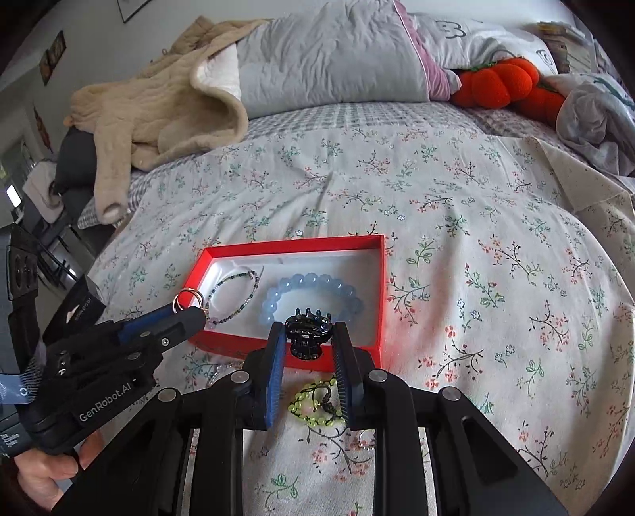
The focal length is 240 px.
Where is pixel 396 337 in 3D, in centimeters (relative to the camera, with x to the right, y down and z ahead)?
(7.0, 5.6, 18.4)

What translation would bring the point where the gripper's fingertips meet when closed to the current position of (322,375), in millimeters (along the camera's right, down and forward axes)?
(8, 48, 50)

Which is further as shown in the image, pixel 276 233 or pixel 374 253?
pixel 276 233

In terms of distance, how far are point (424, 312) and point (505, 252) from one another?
127 millimetres

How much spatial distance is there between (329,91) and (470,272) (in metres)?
0.648

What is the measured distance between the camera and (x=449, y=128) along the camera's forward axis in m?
0.360

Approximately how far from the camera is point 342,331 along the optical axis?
11.3 cm

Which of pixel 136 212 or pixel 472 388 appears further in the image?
pixel 136 212

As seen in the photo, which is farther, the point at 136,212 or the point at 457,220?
the point at 136,212

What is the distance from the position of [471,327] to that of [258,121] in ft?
2.477

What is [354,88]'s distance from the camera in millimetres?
547

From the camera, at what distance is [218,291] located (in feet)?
0.746

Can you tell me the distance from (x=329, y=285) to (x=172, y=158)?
0.716 m

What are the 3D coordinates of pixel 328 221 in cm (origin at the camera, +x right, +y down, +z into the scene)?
(2.1, -5.7, 29.4)

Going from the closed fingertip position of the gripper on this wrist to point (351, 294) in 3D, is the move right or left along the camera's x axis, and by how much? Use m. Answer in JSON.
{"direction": "right", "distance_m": 0.028}

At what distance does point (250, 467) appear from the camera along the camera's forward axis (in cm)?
13.7

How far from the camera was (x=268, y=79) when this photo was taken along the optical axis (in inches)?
23.08

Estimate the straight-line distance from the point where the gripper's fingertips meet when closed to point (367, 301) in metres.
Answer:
0.053

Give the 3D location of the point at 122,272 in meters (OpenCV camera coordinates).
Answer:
(-0.344, 0.009, 0.349)

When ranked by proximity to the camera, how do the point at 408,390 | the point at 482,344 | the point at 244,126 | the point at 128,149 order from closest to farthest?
the point at 408,390, the point at 482,344, the point at 244,126, the point at 128,149

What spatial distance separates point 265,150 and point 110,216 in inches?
25.97

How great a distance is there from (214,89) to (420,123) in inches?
20.49

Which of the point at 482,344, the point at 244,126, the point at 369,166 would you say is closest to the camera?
the point at 482,344

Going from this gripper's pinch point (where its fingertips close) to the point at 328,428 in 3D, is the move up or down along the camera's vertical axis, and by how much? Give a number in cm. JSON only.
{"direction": "down", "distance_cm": 8.0}

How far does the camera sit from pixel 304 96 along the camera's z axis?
60.2 cm

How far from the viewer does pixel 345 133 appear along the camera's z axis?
0.409 m

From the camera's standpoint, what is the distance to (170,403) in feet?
0.199
